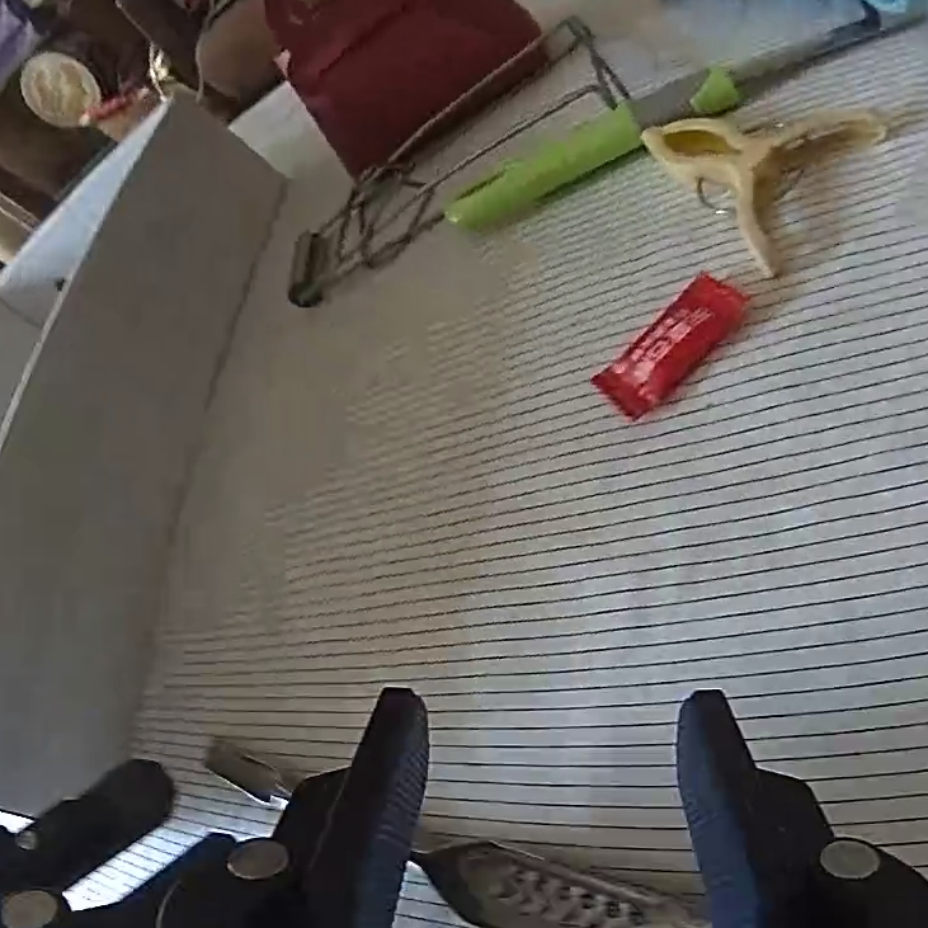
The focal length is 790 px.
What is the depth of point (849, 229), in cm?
20.2
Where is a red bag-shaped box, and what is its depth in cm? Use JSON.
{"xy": [399, 37], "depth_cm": 31.8}
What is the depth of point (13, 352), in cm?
55.8
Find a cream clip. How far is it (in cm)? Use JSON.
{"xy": [754, 158], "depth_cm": 22.2}
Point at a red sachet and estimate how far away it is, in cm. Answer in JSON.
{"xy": [672, 344], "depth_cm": 21.5}
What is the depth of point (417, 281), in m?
0.315
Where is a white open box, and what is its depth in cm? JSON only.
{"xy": [94, 456], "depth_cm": 31.9}
